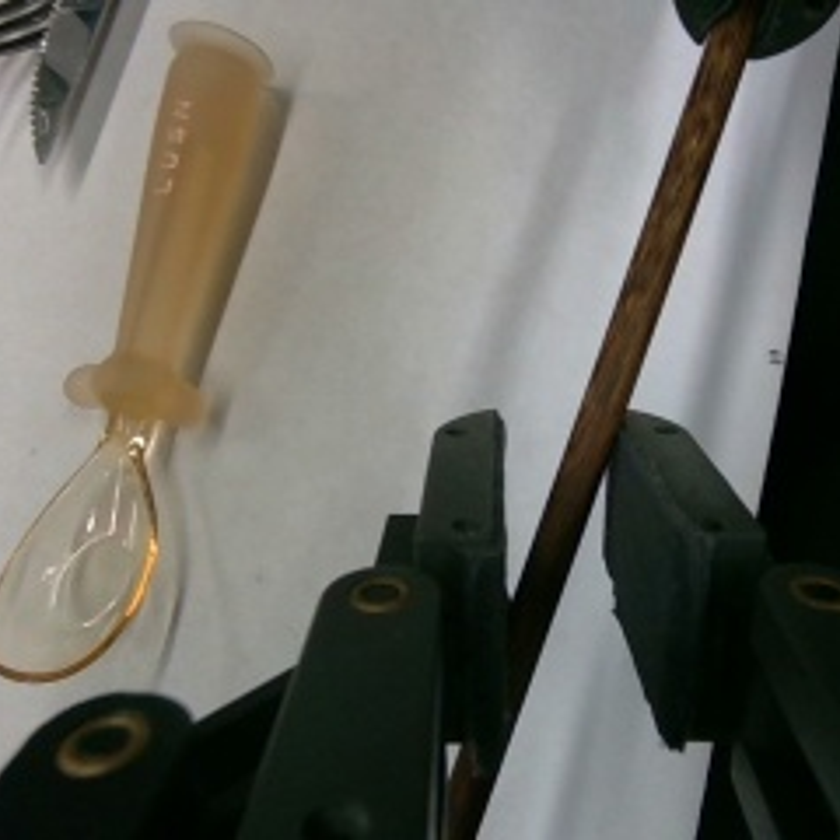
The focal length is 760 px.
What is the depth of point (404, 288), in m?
0.154
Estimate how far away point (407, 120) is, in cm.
16.2
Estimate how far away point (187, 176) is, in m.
0.147
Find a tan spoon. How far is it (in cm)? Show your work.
Position in the image: (68, 596)
Edge pixels: (41, 680), (246, 44)
Size in the image = sqrt((246 - 41)^2 + (680 - 44)^2) = 668 px
Real size ≈ 13.4 cm
Distance = focal length * real size / size in the image = 760 * 13.4 / 668 = 15.2 cm
